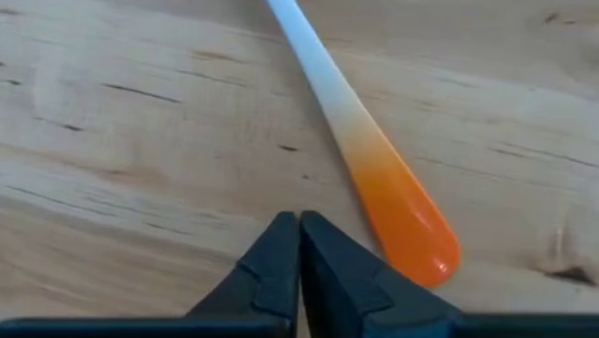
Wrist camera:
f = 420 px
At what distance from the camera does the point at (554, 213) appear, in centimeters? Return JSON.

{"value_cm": 10.7}

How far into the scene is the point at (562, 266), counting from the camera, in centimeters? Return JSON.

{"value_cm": 11.0}

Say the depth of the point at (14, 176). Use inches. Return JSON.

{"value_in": 4.2}

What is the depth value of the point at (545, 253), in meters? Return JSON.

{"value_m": 0.109}

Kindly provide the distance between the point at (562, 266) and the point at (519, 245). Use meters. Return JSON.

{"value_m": 0.012}

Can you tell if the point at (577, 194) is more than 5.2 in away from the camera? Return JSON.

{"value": false}

